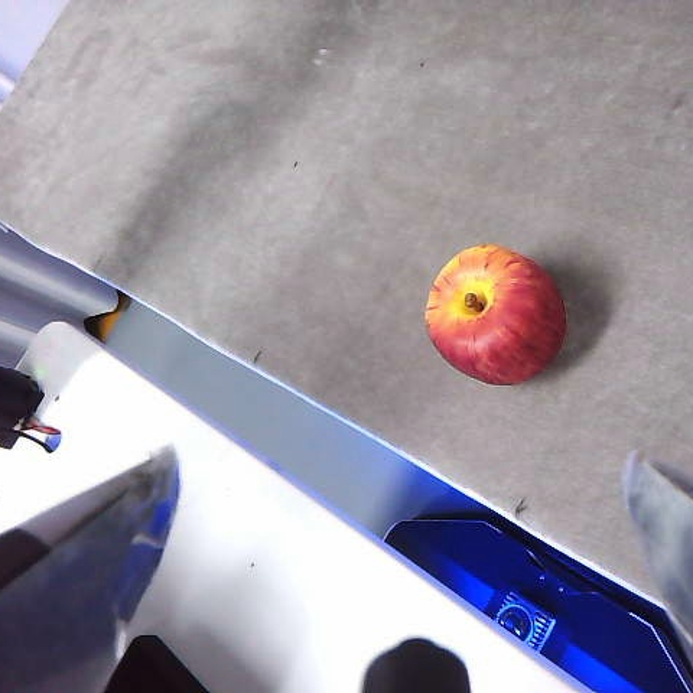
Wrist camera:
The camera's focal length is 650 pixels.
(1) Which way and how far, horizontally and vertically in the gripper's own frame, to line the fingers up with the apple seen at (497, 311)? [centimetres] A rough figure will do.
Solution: 4 centimetres to the right, then 3 centimetres down.
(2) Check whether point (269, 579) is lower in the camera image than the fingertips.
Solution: Yes.
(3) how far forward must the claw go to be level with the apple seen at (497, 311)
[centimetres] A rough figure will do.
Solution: 19 centimetres.
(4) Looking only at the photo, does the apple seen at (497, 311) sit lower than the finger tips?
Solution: No.
